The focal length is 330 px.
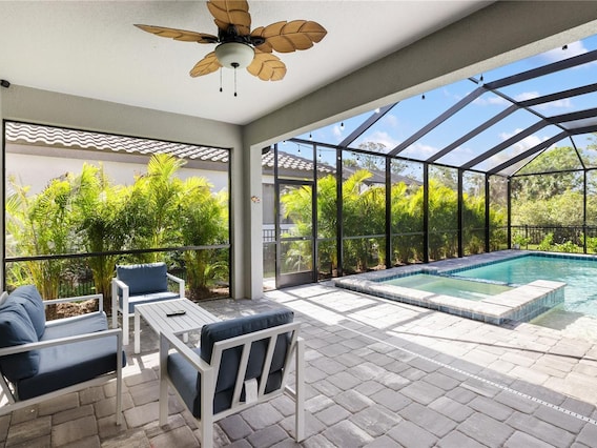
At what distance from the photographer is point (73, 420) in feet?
7.34

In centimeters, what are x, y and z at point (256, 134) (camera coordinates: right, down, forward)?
(-68, -147, 535)

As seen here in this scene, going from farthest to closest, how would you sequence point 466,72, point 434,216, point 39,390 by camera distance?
point 434,216 > point 466,72 > point 39,390

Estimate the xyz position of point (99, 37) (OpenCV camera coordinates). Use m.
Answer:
(-1.75, -1.64, 2.81)

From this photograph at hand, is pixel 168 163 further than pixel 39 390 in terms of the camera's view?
Yes

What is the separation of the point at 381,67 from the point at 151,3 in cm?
218

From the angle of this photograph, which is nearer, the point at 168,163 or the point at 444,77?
the point at 444,77

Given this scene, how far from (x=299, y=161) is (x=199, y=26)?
4026 mm

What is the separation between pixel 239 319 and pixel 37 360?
1344mm

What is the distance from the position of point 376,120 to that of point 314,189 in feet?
5.73

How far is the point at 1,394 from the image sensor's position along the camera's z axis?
2.55m

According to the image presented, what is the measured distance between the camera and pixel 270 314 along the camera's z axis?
2.00 meters

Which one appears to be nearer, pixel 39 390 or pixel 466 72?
pixel 39 390

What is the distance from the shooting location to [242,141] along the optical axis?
571 centimetres

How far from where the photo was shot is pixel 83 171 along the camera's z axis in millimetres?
4462

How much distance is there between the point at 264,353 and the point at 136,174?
4.01 m

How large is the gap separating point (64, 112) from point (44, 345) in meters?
3.34

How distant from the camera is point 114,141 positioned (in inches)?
186

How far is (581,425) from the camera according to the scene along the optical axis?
2276mm

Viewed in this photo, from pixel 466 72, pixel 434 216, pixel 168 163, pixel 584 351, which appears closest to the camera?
pixel 466 72

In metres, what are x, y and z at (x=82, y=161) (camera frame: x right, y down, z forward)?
(-3.04, -0.88, 4.50)

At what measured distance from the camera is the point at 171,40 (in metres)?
2.90

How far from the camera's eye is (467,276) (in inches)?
328
